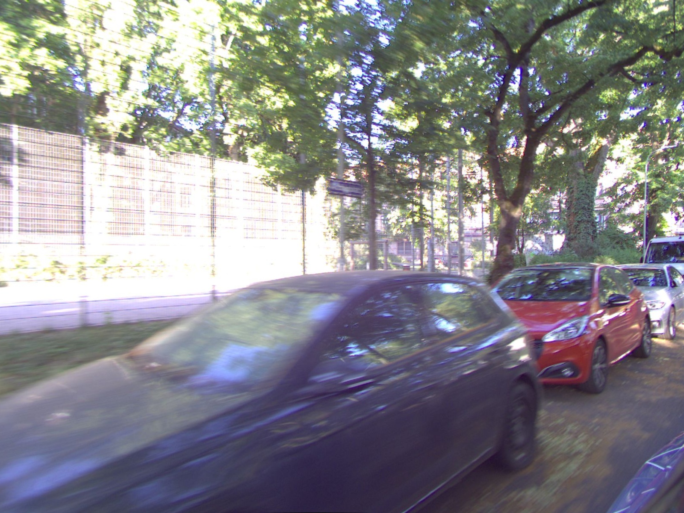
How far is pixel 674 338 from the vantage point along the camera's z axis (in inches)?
326

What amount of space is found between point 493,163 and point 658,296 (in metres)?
5.97

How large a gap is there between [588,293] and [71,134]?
8420 mm

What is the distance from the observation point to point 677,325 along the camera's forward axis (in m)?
8.48

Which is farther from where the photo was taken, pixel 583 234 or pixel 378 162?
pixel 583 234

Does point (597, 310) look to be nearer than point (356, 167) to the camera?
Yes

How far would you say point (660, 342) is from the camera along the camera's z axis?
784 cm

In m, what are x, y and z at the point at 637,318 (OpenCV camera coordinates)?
(4.11, 0.83, 6.19)

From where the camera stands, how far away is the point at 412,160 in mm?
10130

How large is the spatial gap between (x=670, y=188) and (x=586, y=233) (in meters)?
10.2

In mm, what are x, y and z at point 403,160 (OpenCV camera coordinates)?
(1405, -2155, 9977)

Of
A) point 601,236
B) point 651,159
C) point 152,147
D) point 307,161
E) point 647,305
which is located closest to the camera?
point 647,305

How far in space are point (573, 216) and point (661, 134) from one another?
1397 centimetres

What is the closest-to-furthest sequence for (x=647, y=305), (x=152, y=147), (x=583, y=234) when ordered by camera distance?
(x=647, y=305)
(x=152, y=147)
(x=583, y=234)

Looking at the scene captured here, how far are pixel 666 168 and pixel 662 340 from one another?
28587 mm

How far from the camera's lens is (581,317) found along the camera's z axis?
4946 mm

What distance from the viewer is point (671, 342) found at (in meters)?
7.80

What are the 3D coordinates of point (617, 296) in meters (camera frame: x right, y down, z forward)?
(3.47, 0.48, 5.59)

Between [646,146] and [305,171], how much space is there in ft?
108

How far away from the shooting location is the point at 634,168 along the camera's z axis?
30.2 m

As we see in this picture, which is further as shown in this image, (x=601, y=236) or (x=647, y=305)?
(x=601, y=236)

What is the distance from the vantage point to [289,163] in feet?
31.9

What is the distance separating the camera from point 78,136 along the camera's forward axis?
7.30 m
